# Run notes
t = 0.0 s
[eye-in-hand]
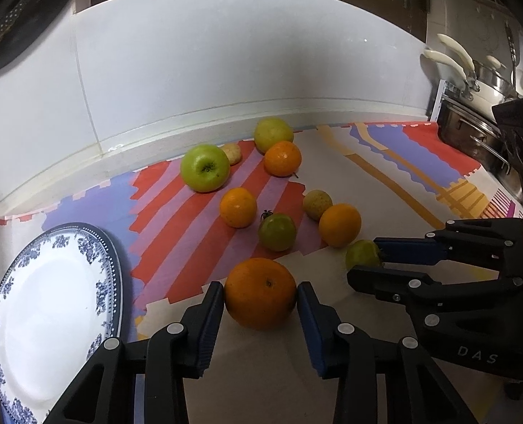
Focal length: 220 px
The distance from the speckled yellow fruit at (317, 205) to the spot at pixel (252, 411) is 15.8 cm.
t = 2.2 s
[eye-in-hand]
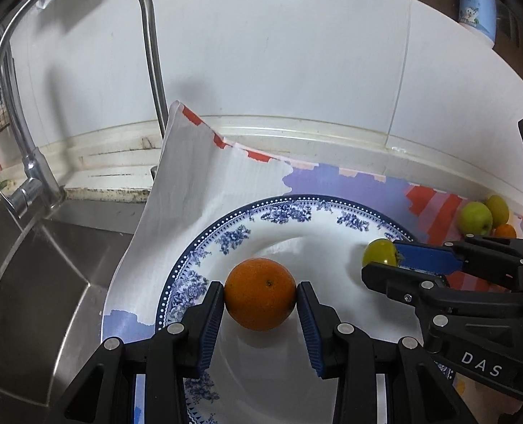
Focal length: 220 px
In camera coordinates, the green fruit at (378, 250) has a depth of 13.2 cm.
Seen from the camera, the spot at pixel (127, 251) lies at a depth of 13.9 cm.
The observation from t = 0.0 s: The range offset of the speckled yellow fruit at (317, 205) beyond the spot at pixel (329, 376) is 12.1 cm.
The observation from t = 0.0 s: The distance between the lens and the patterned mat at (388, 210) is 20.5 cm.
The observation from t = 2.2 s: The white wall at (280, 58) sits 18.9 cm from the camera.
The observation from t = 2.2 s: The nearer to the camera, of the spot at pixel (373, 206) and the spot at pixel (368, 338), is the spot at pixel (368, 338).
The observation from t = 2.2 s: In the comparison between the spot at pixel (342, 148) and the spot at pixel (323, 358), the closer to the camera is the spot at pixel (323, 358).
